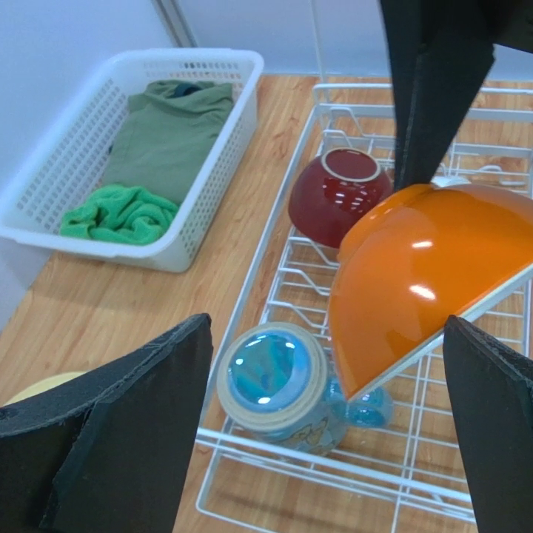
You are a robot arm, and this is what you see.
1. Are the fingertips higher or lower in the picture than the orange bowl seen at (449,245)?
Lower.
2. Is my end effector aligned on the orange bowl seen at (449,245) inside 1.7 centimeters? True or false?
False.
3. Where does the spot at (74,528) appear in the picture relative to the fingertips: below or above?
Below.
